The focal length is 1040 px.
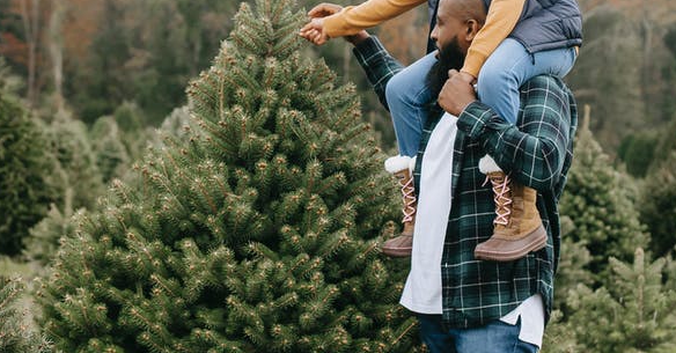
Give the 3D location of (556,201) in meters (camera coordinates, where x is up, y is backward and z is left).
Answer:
(-0.10, -4.25, -0.85)

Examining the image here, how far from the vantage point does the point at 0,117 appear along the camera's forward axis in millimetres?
13139

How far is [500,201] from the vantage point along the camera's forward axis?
12.7 feet

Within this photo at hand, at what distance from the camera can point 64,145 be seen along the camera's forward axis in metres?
18.5

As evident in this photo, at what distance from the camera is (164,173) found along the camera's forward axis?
4849 mm

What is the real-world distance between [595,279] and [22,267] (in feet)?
27.5

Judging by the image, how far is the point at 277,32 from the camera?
4909 mm

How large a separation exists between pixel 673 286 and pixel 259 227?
636cm

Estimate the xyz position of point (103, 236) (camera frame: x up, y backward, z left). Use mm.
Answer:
(-287, -4849, 1105)

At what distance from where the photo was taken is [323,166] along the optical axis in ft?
15.7

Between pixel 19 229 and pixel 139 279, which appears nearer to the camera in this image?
pixel 139 279

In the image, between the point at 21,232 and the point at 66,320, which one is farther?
the point at 21,232

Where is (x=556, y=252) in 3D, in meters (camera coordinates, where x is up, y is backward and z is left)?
(-0.32, -4.59, -0.92)

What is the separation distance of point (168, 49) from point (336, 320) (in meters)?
43.5

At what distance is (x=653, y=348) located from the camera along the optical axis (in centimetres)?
751

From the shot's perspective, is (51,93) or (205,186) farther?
(51,93)

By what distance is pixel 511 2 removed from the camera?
12.7ft

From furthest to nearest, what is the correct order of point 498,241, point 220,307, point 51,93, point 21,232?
point 51,93, point 21,232, point 220,307, point 498,241

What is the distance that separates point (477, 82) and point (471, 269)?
2.29ft

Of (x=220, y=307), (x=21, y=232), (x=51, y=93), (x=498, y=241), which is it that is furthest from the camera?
(x=51, y=93)

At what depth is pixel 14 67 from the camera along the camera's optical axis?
52091mm

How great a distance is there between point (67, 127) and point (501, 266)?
55.1ft

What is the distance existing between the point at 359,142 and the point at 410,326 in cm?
91
